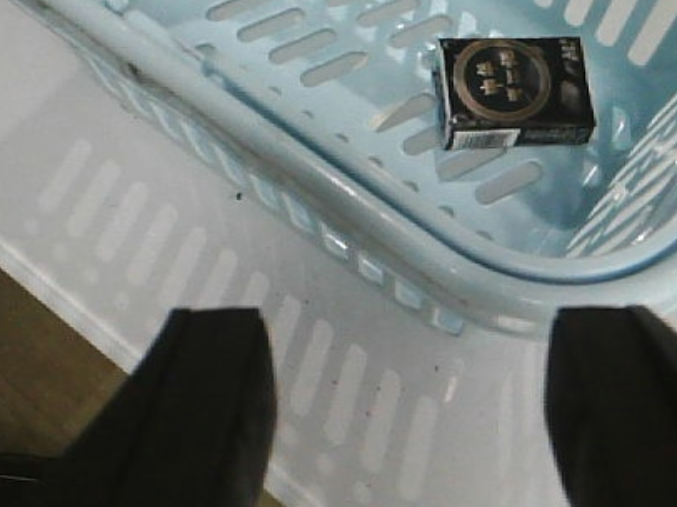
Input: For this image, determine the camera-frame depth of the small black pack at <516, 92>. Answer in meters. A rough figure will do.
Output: About 0.40 meters.
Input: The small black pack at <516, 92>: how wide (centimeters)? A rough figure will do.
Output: About 7 centimeters.
